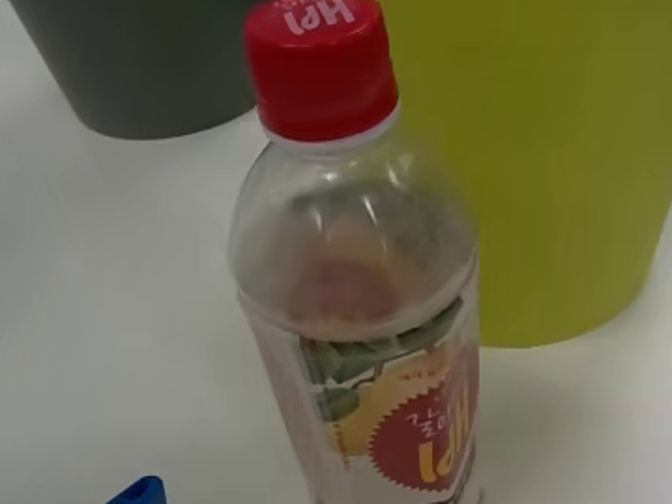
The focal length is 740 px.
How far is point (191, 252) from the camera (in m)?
0.425
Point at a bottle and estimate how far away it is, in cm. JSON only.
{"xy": [358, 291], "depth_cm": 17.5}
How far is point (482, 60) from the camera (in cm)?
23.9
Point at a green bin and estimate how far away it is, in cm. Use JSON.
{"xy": [543, 10], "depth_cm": 22.4}
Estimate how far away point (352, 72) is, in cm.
15.1
